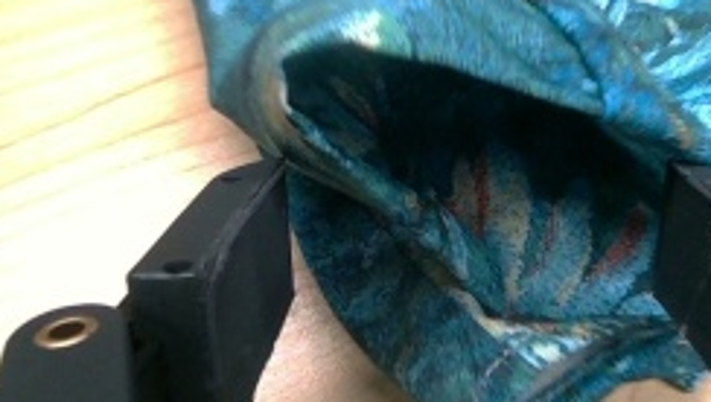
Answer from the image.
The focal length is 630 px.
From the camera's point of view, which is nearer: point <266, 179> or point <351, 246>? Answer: Point <266, 179>
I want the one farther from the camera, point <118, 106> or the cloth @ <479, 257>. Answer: Point <118, 106>
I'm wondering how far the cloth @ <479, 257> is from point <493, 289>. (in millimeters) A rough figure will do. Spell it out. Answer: Seven millimetres
